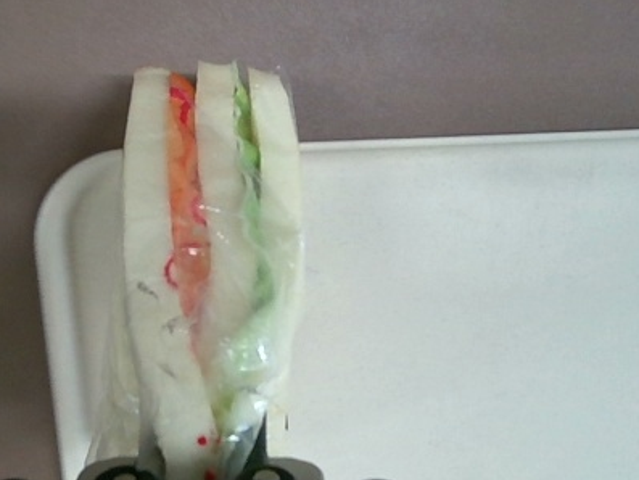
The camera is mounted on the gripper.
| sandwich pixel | (208, 303) |
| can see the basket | No |
